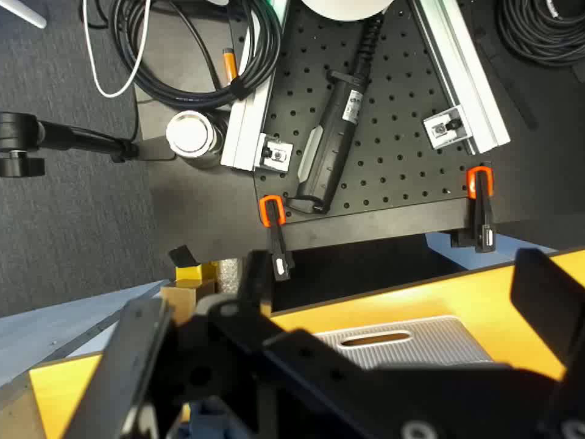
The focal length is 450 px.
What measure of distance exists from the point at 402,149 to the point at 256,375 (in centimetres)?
50.4

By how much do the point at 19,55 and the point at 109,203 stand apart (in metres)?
0.553

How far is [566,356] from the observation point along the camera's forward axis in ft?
0.401

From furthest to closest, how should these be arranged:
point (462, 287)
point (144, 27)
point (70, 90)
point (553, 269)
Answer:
point (70, 90) > point (462, 287) > point (144, 27) > point (553, 269)

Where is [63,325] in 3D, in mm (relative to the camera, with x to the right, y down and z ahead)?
(-544, 252, 1094)

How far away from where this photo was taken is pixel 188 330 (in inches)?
4.44

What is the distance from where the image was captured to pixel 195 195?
23.73 inches

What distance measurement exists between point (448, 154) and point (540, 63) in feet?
0.514

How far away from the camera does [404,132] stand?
560 millimetres

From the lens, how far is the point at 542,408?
0.075 m

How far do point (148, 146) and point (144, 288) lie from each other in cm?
89.4

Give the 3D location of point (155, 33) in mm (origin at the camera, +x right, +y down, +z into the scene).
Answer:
(-172, -235, 574)

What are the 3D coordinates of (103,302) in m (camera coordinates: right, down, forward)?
(-0.538, 0.238, 1.309)

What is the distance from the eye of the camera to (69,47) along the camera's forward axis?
1.481 metres

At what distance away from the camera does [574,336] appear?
0.394ft

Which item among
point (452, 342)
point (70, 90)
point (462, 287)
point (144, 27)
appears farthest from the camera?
point (70, 90)

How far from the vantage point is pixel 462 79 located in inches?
21.21

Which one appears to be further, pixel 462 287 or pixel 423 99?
pixel 462 287

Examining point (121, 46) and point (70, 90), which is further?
point (70, 90)

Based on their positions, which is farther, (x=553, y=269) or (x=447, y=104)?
(x=447, y=104)

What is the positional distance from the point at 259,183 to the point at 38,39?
129.7 centimetres

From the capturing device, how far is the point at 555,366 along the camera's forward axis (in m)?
0.683

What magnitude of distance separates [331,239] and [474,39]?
0.310 metres
